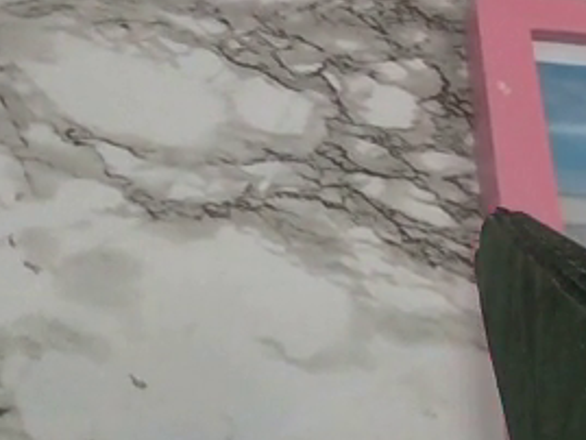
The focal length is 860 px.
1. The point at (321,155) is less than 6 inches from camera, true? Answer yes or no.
no
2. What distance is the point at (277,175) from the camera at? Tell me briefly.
Close to 12 inches.
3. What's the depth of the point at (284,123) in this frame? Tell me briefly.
Roughly 13 inches.
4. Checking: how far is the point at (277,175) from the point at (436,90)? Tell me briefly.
Around 3 inches, point to point.
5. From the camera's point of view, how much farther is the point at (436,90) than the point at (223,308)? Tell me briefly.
Around 2 inches deeper.
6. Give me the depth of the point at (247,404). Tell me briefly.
Roughly 11 inches.
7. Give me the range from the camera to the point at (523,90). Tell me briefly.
12 inches from the camera.
